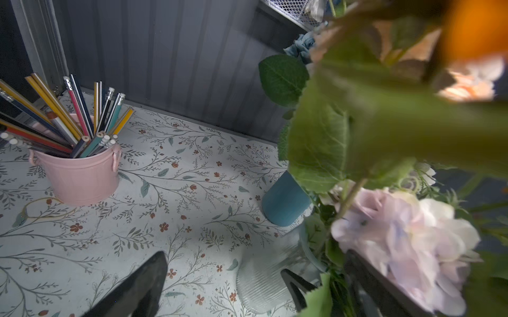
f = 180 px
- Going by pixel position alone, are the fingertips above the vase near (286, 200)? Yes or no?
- no
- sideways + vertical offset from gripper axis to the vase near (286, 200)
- 7.7 centimetres right / 17.2 centimetres down
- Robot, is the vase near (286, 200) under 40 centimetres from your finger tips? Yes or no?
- yes
